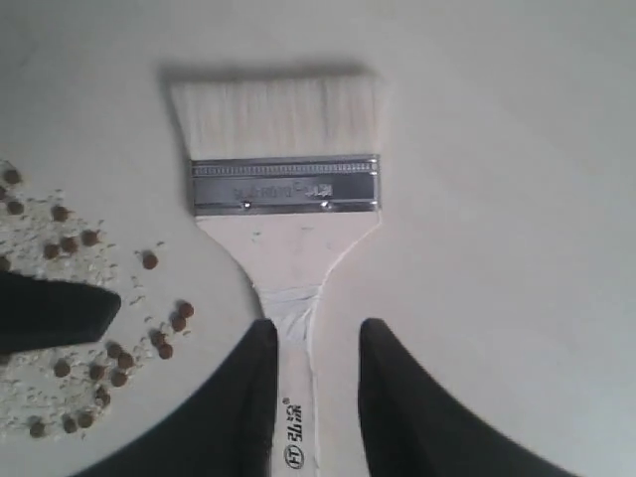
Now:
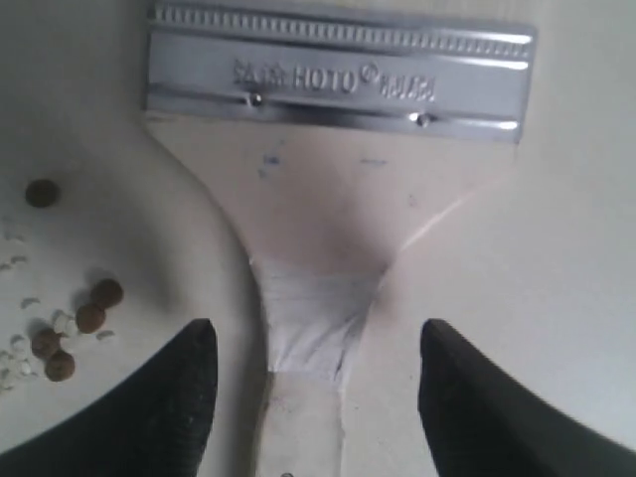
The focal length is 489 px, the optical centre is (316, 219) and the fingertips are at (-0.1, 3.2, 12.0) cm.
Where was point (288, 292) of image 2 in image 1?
[274, 299]
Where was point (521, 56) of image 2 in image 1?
[372, 168]
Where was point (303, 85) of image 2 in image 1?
[267, 196]
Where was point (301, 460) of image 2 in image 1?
[293, 390]
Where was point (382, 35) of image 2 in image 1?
[301, 167]
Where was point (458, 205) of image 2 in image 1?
[354, 246]
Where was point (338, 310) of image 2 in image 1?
[300, 306]
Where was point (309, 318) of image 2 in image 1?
[285, 312]
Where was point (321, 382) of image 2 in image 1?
[297, 345]
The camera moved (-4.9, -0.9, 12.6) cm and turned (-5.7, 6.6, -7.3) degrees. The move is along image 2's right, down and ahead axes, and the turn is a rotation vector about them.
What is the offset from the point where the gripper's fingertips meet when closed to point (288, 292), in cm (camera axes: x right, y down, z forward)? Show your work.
Match in image 1: (274, 299)
Lens distortion: small
With the camera's turn undone = (274, 299) rotated by (5.7, -6.6, 7.3) degrees = (210, 241)
Parallax in x = 210 - 288 = -78 px
Pixels from centre = 210 - 316 = -106 px
Depth = (focal length * move right - pixels from centre * move ahead) / parallax = (489 * (-4.9) - (-106) * 12.6) / (-78) = (-2396.1 - (-1335.6)) / (-78) = -1060.5 / (-78) = 13.6 cm
Right of the camera = (x - centre x) * depth / focal length = (288 - 316) * 13.6 / 489 = -0.8 cm
Down from the camera = (y - centre y) * depth / focal length = (292 - 219) * 13.6 / 489 = 2.0 cm
From the fingertips = (right, down, depth) - fingertips = (-0.8, 2.0, 13.6) - (-0.1, 3.2, 12.0) = (-0.7, -1.2, 1.6) cm
Between the fingers? no
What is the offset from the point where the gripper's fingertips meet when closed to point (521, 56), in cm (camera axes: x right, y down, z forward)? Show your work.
Match in image 1: (372, 168)
Lens distortion: small
With the camera's turn undone = (372, 168) rotated by (5.7, -6.6, 7.3) degrees = (325, 123)
Parallax in x = 325 - 521 = -196 px
Pixels from centre = 325 - 316 = 9 px
Depth = (focal length * move right - pixels from centre * move ahead) / parallax = (489 * (-4.9) - 9 * 12.6) / (-196) = (-2396.1 - 113.4) / (-196) = -2509.5 / (-196) = 12.8 cm
Right of the camera = (x - centre x) * depth / focal length = (521 - 316) * 12.8 / 489 = 5.4 cm
Down from the camera = (y - centre y) * depth / focal length = (56 - 219) * 12.8 / 489 = -4.3 cm
From the fingertips = (right, down, depth) - fingertips = (5.4, -4.3, 12.8) - (-0.1, 3.2, 12.0) = (5.5, -7.5, 0.8) cm
Between the fingers? no
